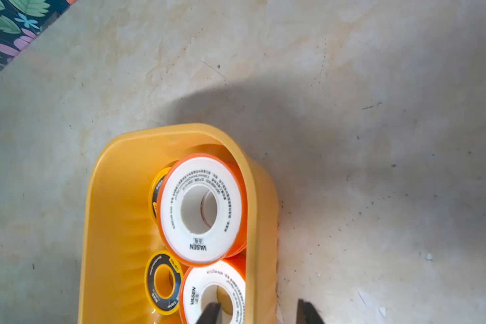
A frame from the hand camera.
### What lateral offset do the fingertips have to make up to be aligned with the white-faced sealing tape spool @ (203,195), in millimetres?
left 34

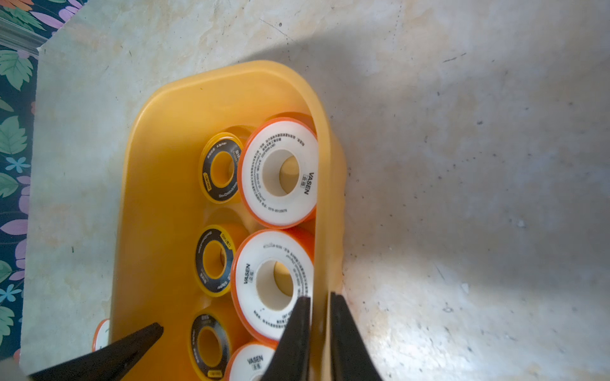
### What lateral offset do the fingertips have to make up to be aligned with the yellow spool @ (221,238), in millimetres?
left 74

